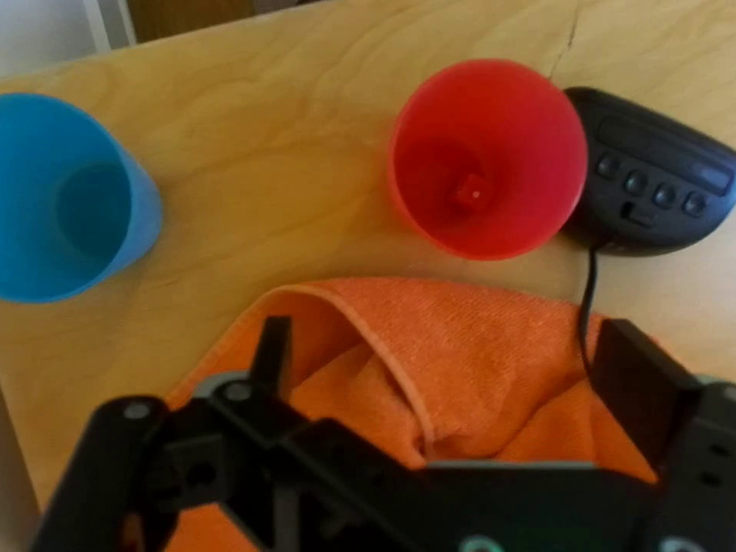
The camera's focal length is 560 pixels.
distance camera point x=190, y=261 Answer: 28.6 cm
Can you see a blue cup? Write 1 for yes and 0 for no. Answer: 1
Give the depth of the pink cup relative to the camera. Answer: 28.9 cm
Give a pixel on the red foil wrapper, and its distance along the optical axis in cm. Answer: I can't tell, because I don't see any red foil wrapper.
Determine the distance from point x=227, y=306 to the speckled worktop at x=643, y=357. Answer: No speckled worktop in view, so I can't say.
